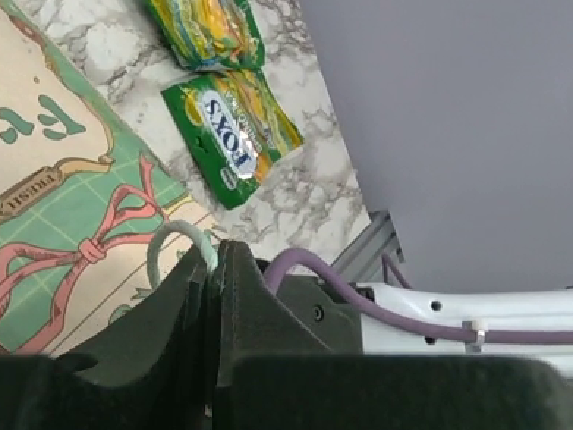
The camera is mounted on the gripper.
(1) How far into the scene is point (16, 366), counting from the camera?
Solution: 3.2 centimetres
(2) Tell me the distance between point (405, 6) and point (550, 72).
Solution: 20.4 centimetres
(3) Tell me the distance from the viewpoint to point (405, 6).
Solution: 78.0 centimetres
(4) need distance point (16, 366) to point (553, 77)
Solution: 80.6 centimetres
